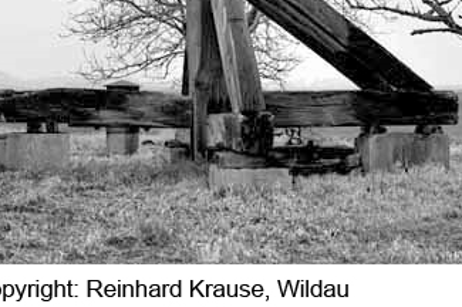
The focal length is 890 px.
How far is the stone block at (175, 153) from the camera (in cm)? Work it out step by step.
Edge pixels: (162, 151), (190, 151)
Real size ≈ 33.2 cm
Apparent size = 190 − 162 = 28 px
Depth = focal length × real size / apparent size = 890 × 33.2 / 28 = 1055.3 cm
